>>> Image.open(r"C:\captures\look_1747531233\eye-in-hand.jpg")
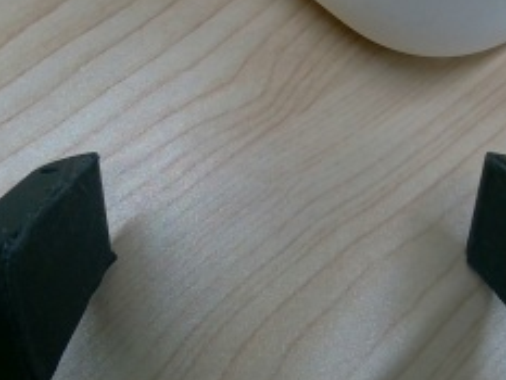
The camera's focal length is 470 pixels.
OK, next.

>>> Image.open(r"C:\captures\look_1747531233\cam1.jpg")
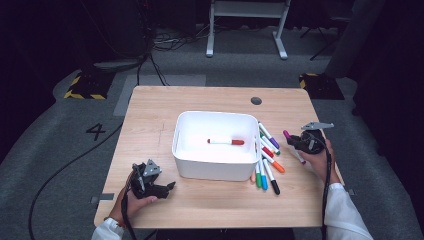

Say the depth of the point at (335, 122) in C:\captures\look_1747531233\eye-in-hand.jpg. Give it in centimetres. 11.6 centimeters
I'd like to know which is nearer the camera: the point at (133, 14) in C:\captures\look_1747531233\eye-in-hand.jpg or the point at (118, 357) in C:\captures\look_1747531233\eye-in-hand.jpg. the point at (118, 357) in C:\captures\look_1747531233\eye-in-hand.jpg
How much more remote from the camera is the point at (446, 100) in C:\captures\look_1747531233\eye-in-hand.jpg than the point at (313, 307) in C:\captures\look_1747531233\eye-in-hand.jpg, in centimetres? 2.3 centimeters
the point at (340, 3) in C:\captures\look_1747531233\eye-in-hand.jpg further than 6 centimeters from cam yes
